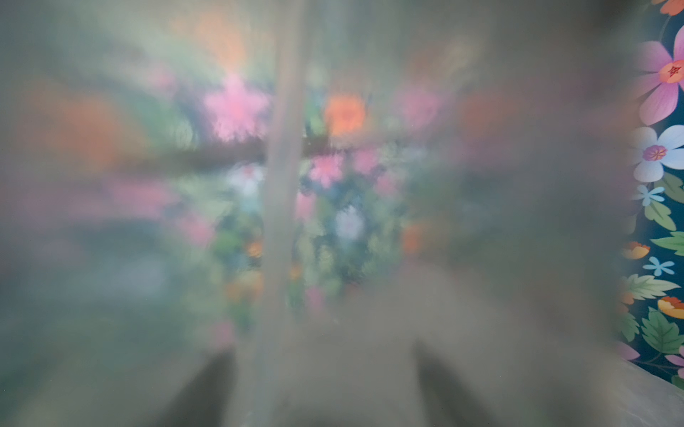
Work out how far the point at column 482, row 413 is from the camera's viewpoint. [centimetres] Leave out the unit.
6.2
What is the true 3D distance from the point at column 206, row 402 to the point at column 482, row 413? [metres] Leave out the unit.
0.077
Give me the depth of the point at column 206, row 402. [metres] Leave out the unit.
0.069
